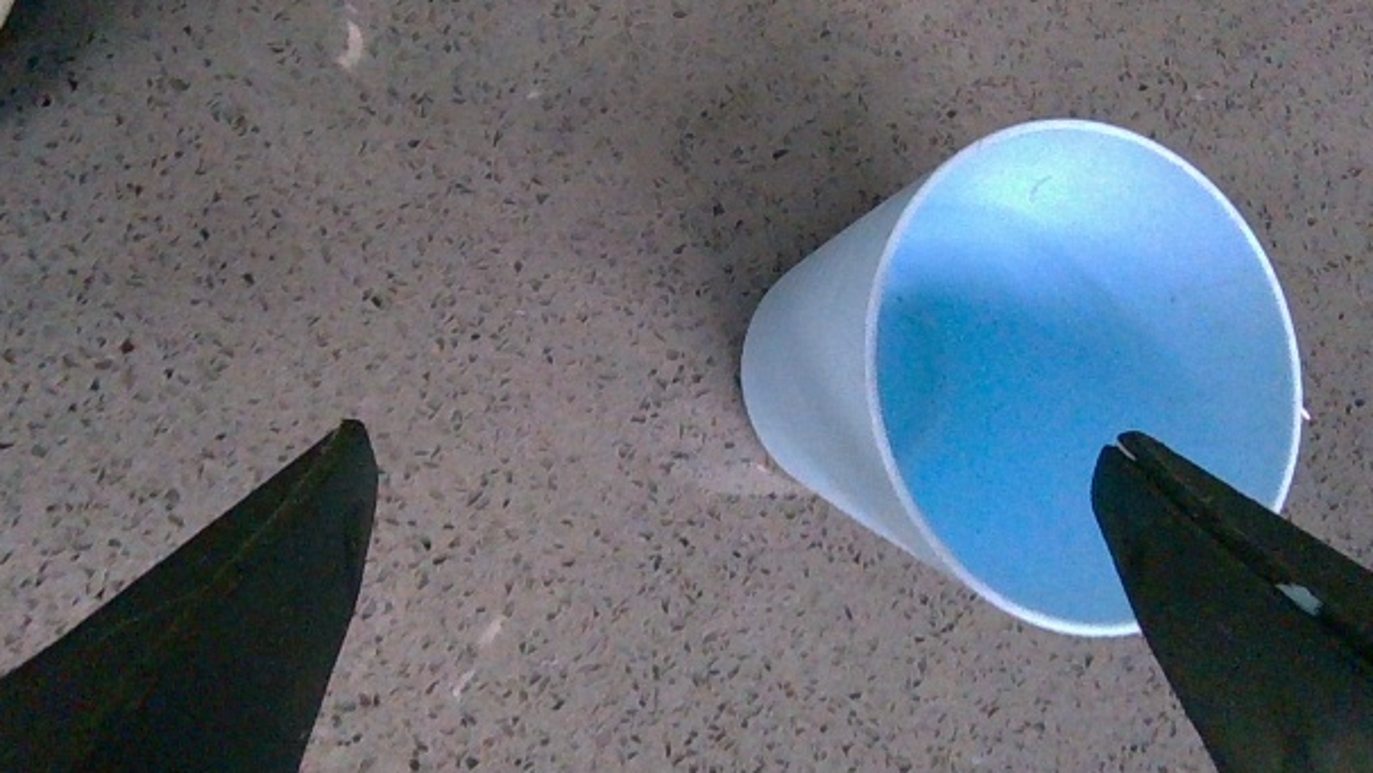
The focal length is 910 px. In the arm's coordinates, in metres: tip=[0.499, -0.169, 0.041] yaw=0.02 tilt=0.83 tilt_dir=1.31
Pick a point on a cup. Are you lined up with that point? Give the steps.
Cup: pixel (1063, 291)
Going straight down, the gripper lands at: (543, 482)
Error right in the image ≈ 0.091 m
Error up in the image ≈ 0.038 m
Image right, in the arm's axes = (cos(yaw), sin(yaw)) = (cos(0.02), sin(0.02)) = (1.000, 0.020)
Image up, in the arm's axes = (-sin(yaw), cos(yaw)) = (-0.020, 1.000)
Move = error right · image right + error up · image up = 0.091 · (1.000, 0.020) + 0.038 · (-0.020, 1.000) = (0.090, 0.040) m
New position = tip + move = (0.499, -0.169) + (0.090, 0.040) = (0.589, -0.129) m
Length of the move = √(0.090² + 0.040²) = 0.098 m
Lined up (within 0.02 m)? 0.098 ≥ 0.02, so no
